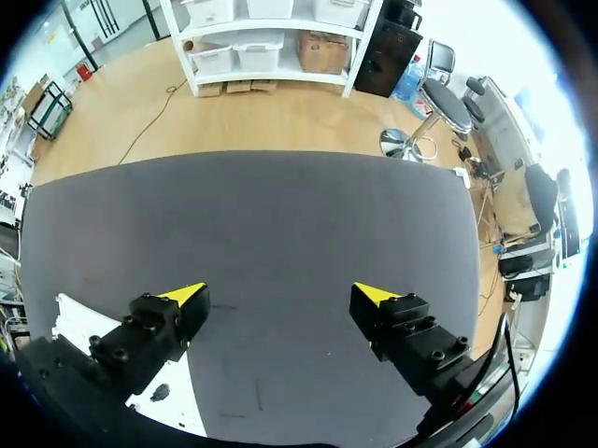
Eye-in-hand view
The camera is separated from the spot at [261, 353] by 6.9 in.
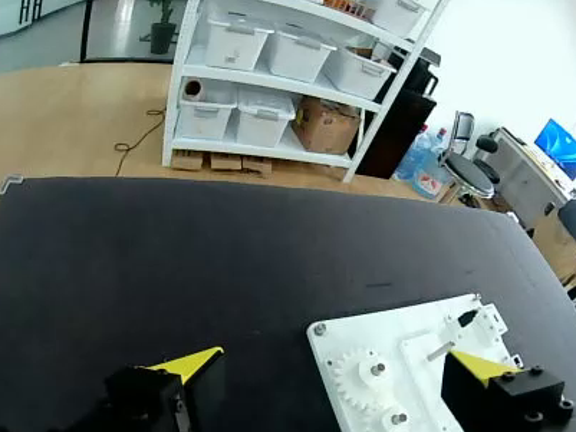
The camera is separated from the spot at [466, 9] by 62.5 in.
